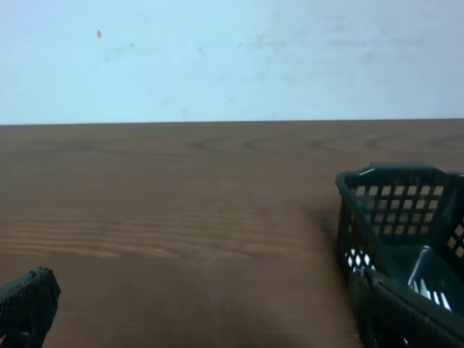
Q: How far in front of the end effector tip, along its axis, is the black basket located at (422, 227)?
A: 18.3 centimetres
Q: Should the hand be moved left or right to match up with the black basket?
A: right
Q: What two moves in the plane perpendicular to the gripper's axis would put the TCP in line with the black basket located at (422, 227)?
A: right: 22.0 centimetres, then down: 11.0 centimetres
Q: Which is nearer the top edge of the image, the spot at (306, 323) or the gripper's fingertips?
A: the gripper's fingertips
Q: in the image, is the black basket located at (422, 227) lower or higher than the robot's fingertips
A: higher
